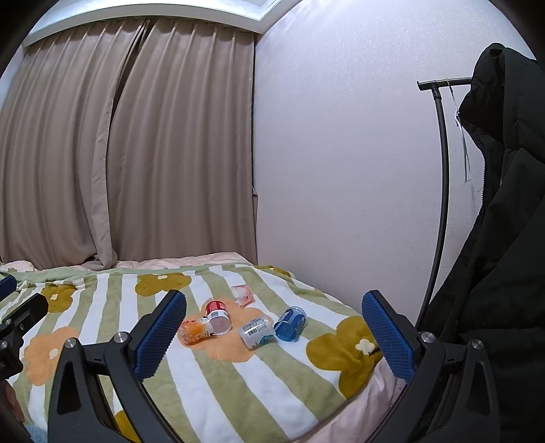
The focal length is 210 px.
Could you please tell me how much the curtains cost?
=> Sorry, the photo can't show that.
between the white wall at pixel <340, 153> and the point at <225, 182> which is further from camera
=> the point at <225, 182>
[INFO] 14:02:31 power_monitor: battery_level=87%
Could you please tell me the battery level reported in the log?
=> The log reports a battery level of 87%.
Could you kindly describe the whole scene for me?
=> The view shows a bedroom with a bed covered in a striped sheet with large flowers, and several small colourful objects resting on it. Long taupe curtains hang behind the bed, beside a plain pale wall. Dark fabric hangs by a black pole on the right, and blue and black gripper parts appear along the bottom.
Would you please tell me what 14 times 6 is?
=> It is 84.
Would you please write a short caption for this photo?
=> A robot gripper faces a striped, flowered bed with a few small objects on it.
